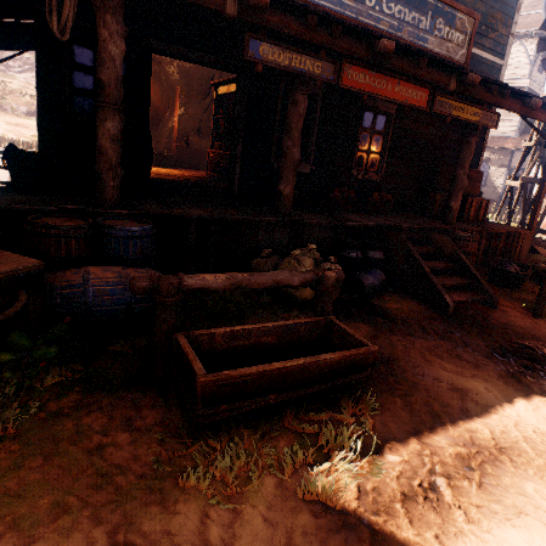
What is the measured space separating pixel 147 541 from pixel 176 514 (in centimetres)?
18

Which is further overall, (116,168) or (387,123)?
(387,123)

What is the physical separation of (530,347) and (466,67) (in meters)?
4.83

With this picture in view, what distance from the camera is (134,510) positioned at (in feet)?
7.17

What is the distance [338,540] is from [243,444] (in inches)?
33.8

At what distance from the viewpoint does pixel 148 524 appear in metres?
2.12

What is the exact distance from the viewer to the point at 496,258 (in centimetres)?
844

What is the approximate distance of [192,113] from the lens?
46.5 ft

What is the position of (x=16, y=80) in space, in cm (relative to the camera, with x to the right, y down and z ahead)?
(-2233, -1692, 3557)

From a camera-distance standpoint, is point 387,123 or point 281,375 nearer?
point 281,375

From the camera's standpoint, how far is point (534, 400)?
366 centimetres

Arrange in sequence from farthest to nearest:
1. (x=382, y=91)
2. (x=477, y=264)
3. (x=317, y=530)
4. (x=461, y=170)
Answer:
(x=477, y=264) → (x=461, y=170) → (x=382, y=91) → (x=317, y=530)

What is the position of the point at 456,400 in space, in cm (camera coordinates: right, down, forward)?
(170, 117, 349)

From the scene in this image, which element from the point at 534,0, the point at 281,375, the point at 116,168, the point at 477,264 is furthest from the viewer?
the point at 534,0

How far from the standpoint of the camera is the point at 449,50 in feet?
20.3

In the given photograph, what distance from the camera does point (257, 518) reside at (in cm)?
218

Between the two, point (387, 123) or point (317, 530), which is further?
point (387, 123)

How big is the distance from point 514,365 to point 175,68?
13667mm

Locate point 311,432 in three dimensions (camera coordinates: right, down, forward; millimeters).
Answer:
(300, 1174, 2900)

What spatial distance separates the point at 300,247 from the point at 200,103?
10.3m

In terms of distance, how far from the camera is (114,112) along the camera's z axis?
15.0ft

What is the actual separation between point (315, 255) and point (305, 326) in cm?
240

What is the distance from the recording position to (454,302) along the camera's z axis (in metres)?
5.76
